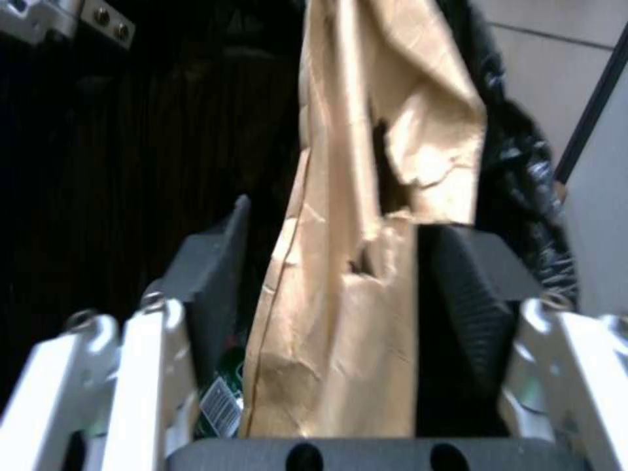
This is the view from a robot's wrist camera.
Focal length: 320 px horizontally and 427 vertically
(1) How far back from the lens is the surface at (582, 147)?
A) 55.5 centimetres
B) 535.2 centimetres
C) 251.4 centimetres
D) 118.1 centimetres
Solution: A) 55.5 centimetres
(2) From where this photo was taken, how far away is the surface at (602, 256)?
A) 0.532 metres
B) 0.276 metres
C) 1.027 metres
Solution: A) 0.532 metres
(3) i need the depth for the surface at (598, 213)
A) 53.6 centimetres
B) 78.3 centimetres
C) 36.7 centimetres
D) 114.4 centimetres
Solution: A) 53.6 centimetres
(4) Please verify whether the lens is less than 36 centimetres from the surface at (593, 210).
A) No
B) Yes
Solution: A) No
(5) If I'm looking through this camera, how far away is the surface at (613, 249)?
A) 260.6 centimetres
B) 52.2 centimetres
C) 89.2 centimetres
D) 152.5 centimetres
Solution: B) 52.2 centimetres
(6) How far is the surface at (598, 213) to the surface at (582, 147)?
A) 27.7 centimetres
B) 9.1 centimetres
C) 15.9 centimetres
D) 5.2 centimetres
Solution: B) 9.1 centimetres
